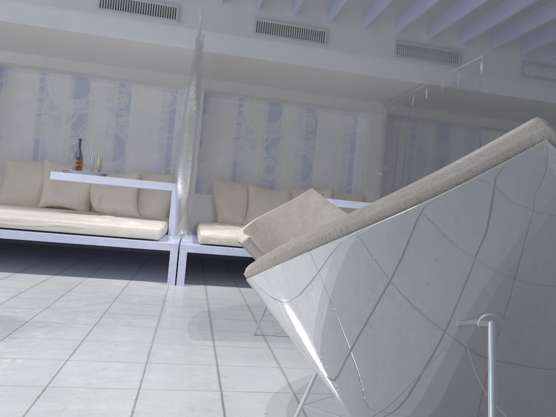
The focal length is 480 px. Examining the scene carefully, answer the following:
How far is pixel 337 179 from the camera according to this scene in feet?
19.4

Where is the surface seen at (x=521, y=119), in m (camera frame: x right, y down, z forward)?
(3.03, -1.10, 5.98)

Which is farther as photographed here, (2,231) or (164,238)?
(164,238)

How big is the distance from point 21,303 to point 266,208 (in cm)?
315

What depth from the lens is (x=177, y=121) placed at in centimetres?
558

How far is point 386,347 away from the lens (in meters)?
0.82

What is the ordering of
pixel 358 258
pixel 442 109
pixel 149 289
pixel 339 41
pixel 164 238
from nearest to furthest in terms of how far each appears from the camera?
pixel 358 258 < pixel 149 289 < pixel 164 238 < pixel 442 109 < pixel 339 41

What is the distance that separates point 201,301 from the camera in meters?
2.98

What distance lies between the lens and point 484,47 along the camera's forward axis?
4929 millimetres

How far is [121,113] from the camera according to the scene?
5.47 metres

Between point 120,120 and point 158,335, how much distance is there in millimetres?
3883

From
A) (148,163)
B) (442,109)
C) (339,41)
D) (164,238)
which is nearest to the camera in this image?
(164,238)

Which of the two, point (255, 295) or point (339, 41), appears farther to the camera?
point (339, 41)

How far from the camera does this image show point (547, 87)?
199 inches

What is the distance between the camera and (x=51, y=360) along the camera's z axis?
170 cm

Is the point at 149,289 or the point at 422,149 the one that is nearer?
the point at 149,289

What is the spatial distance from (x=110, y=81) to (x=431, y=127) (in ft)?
11.6

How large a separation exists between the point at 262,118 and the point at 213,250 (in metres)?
2.68

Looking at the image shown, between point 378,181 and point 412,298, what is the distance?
5.17 m

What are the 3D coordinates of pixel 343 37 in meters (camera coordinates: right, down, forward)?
(0.63, -1.66, 4.67)

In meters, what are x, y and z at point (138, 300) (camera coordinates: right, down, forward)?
(-0.82, 0.54, 2.82)

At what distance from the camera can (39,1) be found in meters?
4.19

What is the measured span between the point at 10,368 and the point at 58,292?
131cm
